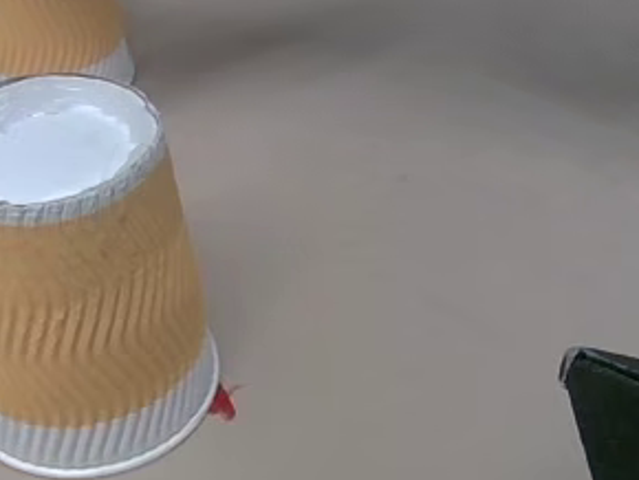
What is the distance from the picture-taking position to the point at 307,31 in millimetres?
388

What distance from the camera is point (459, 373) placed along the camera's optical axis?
0.817 ft

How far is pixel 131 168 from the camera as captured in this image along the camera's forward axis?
185 millimetres

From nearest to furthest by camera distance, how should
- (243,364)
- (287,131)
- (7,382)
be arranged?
(7,382)
(243,364)
(287,131)

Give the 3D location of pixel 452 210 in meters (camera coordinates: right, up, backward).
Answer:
(0.044, 0.009, -0.304)

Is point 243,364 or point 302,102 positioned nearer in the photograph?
point 243,364

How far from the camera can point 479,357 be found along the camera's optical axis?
25.4cm

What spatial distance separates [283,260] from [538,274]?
0.260ft

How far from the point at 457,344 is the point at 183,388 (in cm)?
8.2

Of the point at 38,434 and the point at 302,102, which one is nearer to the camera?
the point at 38,434

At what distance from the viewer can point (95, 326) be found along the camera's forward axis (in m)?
0.192

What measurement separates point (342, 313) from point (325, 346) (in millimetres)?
15

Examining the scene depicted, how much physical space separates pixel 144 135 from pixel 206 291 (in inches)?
3.37

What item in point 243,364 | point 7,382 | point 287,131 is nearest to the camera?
point 7,382

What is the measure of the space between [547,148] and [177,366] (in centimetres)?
17.6

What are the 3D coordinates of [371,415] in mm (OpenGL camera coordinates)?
(14, -48, -236)

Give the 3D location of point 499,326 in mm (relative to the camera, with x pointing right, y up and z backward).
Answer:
(52, -26, -263)

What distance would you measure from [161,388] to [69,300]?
4.1 centimetres

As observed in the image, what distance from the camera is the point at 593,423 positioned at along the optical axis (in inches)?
3.97

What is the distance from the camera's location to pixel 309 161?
320 mm

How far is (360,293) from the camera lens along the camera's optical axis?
0.890 feet

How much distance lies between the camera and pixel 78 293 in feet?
0.609
